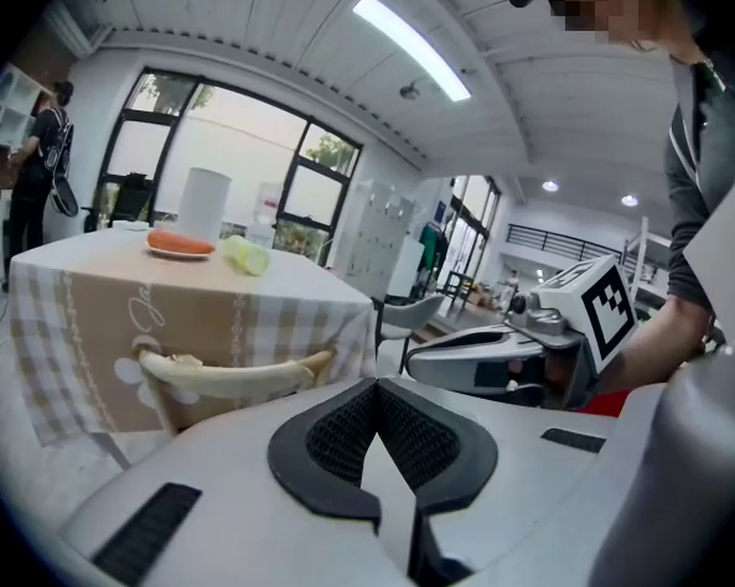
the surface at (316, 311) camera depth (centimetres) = 38.0
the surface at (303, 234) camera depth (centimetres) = 266.7
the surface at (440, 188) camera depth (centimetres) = 344.3
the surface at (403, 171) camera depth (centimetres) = 284.6
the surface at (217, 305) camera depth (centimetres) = 26.1
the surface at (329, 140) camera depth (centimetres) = 231.8
